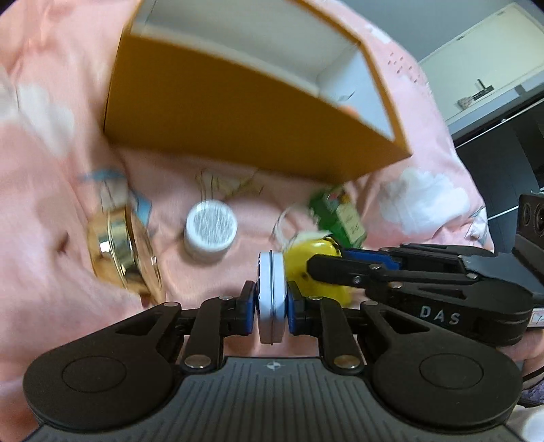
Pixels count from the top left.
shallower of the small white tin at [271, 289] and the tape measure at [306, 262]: The small white tin.
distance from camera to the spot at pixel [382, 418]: 39mm.
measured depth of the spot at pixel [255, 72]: 128mm.
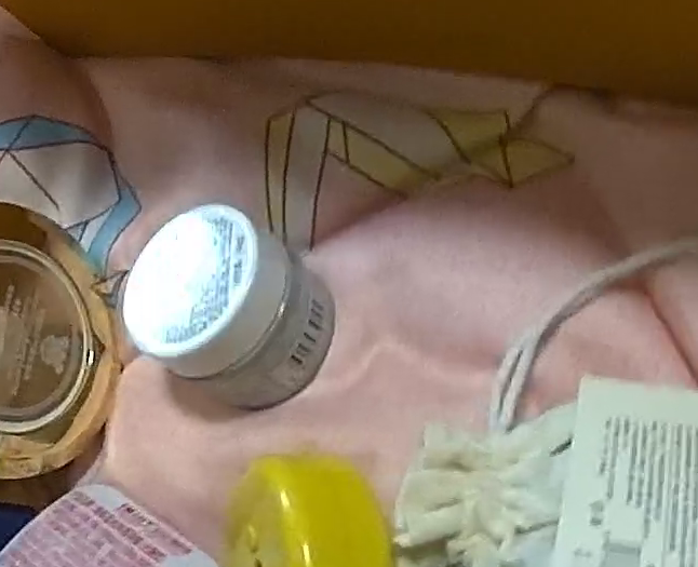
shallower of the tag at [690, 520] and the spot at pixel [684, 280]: The tag at [690, 520].
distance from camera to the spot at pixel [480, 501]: 141mm.
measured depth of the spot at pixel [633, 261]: 171mm.
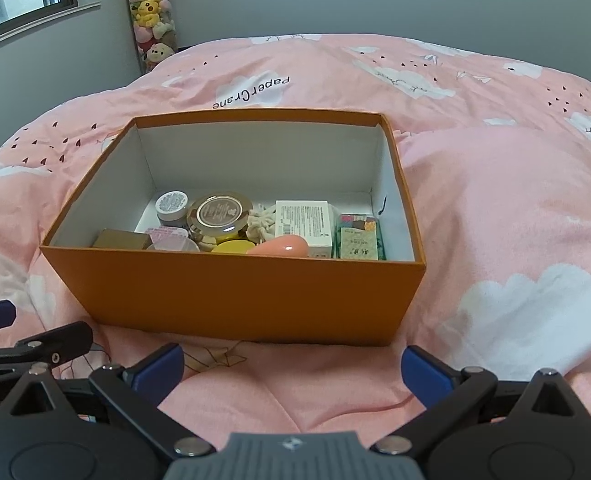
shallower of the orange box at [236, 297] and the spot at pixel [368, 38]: The orange box at [236, 297].
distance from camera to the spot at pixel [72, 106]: 612mm.
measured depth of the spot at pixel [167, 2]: 1622mm.
